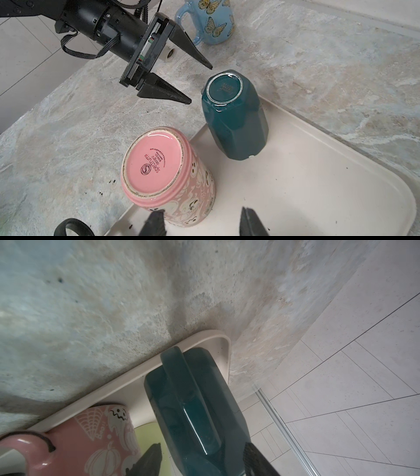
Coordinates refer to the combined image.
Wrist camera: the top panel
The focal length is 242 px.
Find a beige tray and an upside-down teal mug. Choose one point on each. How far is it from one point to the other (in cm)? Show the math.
Beige tray: pixel (336, 190), depth ≈ 30.1 cm
Upside-down teal mug: pixel (236, 121), depth ≈ 30.0 cm
Gap across the image ≈ 14.7 cm
Depth gap = 30.1 − 30.0 = 0.1 cm
Distance = √(gap across the image² + depth gap²) = √(14.7² + 0.1²) = 14.7 cm
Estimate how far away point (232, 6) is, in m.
0.60
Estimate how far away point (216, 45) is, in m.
0.53
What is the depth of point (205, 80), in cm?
48.4
